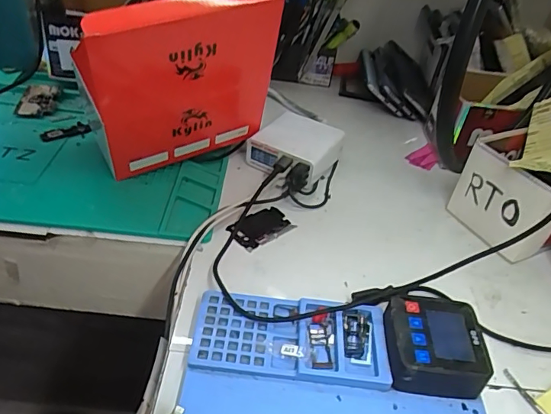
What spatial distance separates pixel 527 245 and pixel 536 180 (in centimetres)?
6.9

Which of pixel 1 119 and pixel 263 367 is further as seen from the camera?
pixel 1 119

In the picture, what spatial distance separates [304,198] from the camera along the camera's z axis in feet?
1.687

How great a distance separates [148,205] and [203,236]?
0.264 ft

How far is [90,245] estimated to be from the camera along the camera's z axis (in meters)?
0.450

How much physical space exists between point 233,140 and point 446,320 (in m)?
0.306

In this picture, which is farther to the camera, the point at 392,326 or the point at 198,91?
the point at 198,91

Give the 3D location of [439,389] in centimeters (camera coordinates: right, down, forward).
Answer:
(12.1, 13.4, 34.7)

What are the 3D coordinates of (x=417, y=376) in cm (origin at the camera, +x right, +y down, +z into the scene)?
(10.1, 12.1, 33.7)

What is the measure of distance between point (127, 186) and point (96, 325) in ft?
2.738

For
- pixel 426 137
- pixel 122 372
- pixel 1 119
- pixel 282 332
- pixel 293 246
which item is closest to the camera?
pixel 282 332

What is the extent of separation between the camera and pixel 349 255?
1.538ft

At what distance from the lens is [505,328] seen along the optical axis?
0.417m

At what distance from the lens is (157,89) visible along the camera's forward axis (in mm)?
537

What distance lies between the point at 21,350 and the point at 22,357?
0.071ft

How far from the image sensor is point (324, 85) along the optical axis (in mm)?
755

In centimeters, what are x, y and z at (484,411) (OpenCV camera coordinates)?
(15.5, 15.1, 34.9)

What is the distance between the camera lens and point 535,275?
0.479 m

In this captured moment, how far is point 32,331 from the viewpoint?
121.6cm

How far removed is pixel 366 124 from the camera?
72.0cm

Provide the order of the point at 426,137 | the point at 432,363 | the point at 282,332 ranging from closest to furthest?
1. the point at 432,363
2. the point at 282,332
3. the point at 426,137

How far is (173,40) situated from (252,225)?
0.202 meters

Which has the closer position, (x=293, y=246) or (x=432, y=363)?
(x=432, y=363)
